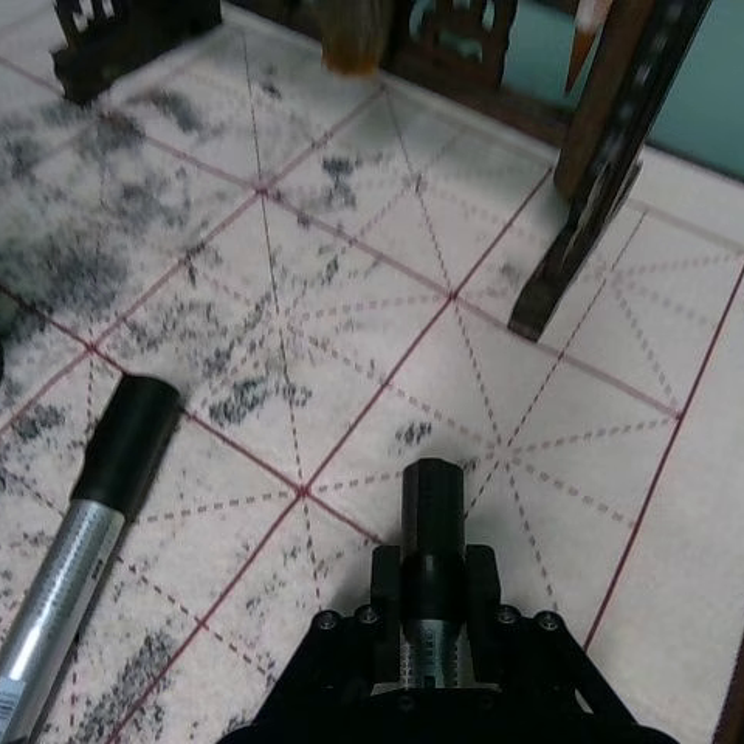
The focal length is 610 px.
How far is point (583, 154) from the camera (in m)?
0.216
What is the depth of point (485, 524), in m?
0.201
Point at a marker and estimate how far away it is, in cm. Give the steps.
Location: (67, 575)
Opposite edges: (45, 555), (100, 580)
Apparent size = sqrt((100 - 45)^2 + (580 - 555)^2) = 60 px
True size: about 1.7 cm
Distance from the camera = focal length * true size / apparent size = 610 * 1.7 / 60 = 17.3 cm
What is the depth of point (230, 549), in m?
0.192
